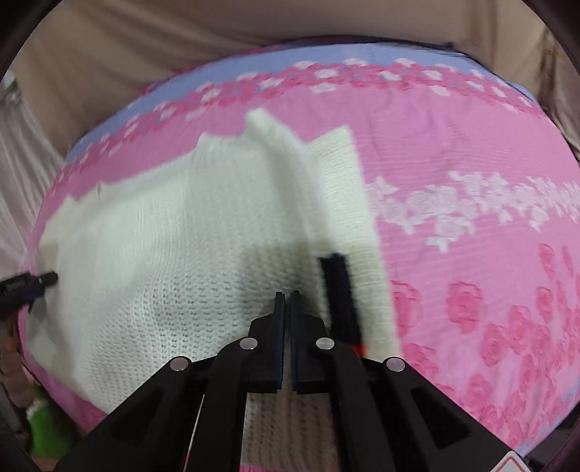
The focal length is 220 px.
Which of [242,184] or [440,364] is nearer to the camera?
[440,364]

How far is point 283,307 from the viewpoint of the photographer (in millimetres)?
103

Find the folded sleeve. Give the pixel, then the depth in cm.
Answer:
(344, 200), 13.8 cm

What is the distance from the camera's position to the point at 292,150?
5.76 inches

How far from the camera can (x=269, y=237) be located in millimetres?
133

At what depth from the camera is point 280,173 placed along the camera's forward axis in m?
0.147

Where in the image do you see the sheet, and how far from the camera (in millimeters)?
(471, 163), 164 millimeters

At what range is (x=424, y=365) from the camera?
11.0cm

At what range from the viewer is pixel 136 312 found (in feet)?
0.388

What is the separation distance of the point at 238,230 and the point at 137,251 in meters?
0.092

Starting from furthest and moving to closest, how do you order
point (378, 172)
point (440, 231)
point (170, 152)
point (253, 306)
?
point (170, 152) → point (378, 172) → point (440, 231) → point (253, 306)

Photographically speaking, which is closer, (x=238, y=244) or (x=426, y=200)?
(x=238, y=244)

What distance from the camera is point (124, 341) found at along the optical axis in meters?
0.111

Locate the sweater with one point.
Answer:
(163, 236)

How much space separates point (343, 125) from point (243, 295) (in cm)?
19.5

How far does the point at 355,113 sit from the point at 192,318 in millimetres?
253

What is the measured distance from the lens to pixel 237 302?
124mm

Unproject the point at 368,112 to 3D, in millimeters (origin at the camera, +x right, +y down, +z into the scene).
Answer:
(88, -151, 218)

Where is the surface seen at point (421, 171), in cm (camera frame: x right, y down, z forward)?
(11.6, -6.5, 17.1)

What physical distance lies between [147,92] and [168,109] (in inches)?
12.47
